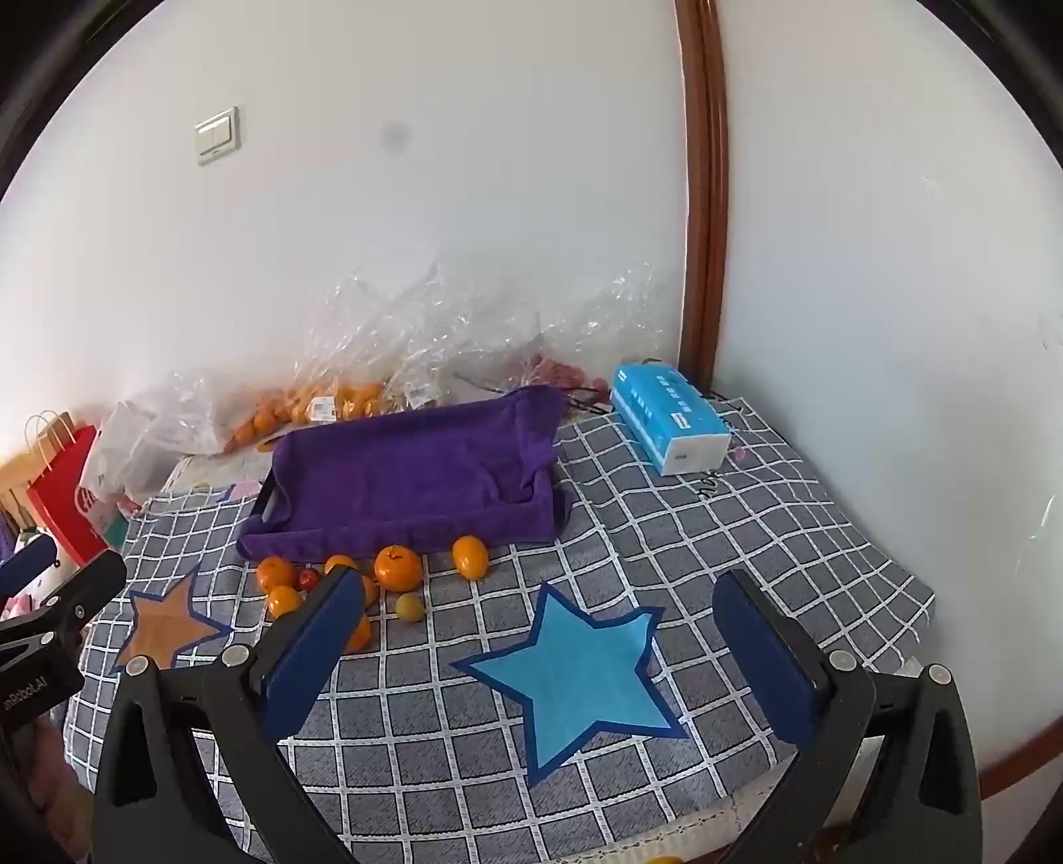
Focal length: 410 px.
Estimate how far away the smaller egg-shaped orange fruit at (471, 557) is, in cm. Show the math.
True size ≈ 3.9 cm
Edge pixels: (464, 536), (478, 579)
Apparent size = √((478 − 464)² + (579 − 536)²) = 45 px
Distance from the camera = focal length × true size / apparent size = 410 × 3.9 / 45 = 35.5 cm
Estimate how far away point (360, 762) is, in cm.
20.4
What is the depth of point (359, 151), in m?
0.442
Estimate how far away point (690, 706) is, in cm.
23.6
